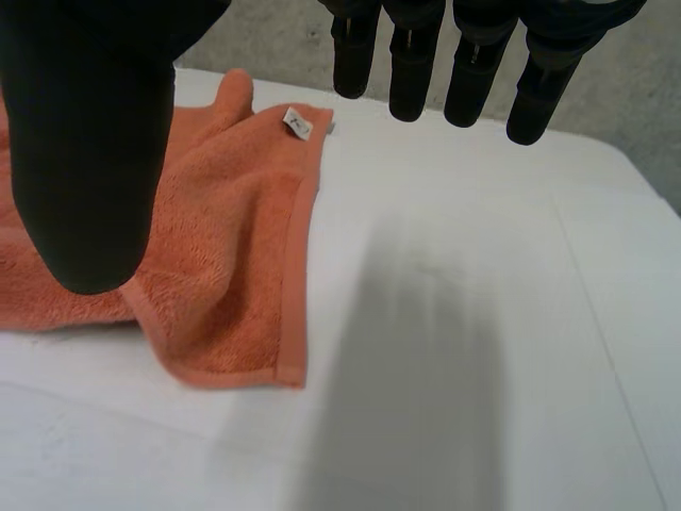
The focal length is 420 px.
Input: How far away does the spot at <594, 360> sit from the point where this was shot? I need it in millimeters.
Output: Around 238 mm.
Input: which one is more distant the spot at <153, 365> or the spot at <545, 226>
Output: The spot at <545, 226>.
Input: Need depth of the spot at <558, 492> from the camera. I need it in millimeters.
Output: Around 179 mm.
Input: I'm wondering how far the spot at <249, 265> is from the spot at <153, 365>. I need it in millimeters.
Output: Around 85 mm.
